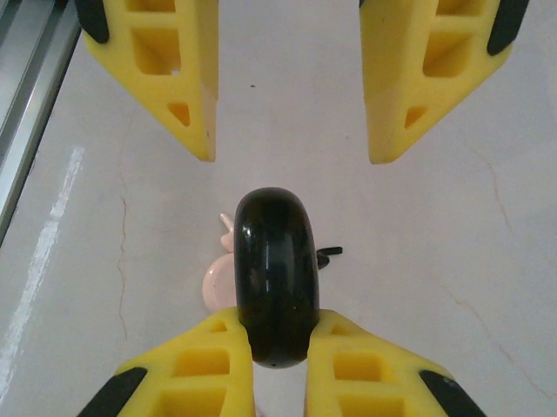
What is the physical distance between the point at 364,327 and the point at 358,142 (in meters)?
0.16

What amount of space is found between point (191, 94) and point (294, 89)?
0.26 meters

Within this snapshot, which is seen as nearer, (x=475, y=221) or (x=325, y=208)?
(x=325, y=208)

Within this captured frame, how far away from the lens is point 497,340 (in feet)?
0.96

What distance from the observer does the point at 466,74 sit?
0.08m

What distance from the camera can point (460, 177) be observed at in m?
0.34

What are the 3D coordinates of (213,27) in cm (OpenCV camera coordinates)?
(-1.6, -4.7, 8.8)

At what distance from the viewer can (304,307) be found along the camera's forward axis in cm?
7.6

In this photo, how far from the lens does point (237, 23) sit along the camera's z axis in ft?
1.06

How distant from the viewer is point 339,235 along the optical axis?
283mm

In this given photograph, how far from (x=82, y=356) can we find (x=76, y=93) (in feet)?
0.62

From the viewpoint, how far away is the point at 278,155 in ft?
0.95

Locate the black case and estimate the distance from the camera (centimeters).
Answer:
(272, 276), 7.5 centimeters

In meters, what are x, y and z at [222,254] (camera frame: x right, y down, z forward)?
(-0.039, 0.035, 0.251)

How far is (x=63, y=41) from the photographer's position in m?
0.27

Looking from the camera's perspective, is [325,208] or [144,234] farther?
[325,208]

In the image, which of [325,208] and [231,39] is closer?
[325,208]

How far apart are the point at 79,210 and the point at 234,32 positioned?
0.695ft
